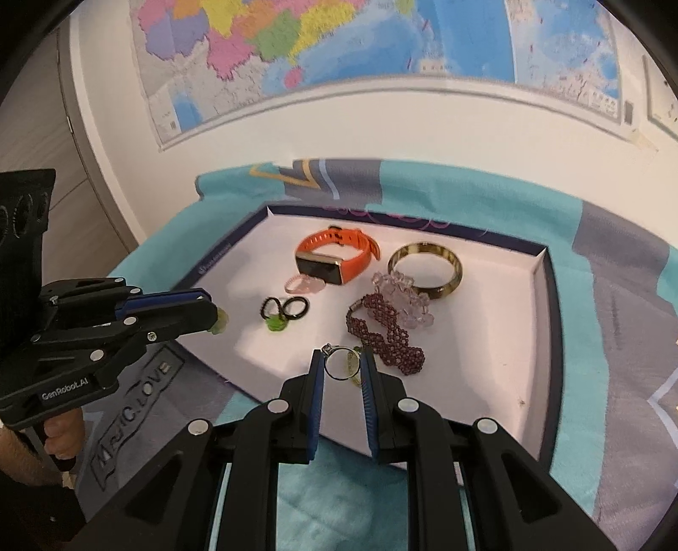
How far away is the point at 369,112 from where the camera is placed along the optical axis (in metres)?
0.263

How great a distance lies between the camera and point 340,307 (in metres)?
0.196

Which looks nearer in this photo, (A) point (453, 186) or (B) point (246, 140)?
(A) point (453, 186)

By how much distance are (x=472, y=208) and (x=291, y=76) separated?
0.296m

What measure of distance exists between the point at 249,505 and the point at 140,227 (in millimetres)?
1477

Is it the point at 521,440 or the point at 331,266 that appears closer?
the point at 521,440

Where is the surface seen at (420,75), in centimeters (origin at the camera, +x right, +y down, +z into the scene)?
(8.8, -23.8, 20.0)

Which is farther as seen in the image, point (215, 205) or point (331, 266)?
point (215, 205)

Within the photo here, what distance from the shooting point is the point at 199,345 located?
0.193 metres

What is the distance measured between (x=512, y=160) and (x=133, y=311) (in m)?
0.354

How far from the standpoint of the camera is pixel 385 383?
9.3cm

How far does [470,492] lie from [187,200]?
0.798 m

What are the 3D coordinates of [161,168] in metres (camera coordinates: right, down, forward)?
(-0.531, -0.371, 0.571)

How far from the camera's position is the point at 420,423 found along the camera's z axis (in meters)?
0.068

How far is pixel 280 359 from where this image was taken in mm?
173

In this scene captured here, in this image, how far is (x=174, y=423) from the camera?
0.479 feet

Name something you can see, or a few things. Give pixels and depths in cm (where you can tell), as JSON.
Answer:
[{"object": "tortoiseshell bangle", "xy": [426, 271]}, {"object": "purple beaded bracelet", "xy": [385, 334]}, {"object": "pink ring", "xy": [303, 285]}, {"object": "orange smartwatch", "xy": [334, 263], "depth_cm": 19.6}, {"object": "clear crystal bracelet", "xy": [403, 301]}, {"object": "silver ring", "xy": [339, 364]}]

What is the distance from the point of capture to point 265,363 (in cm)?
17.2
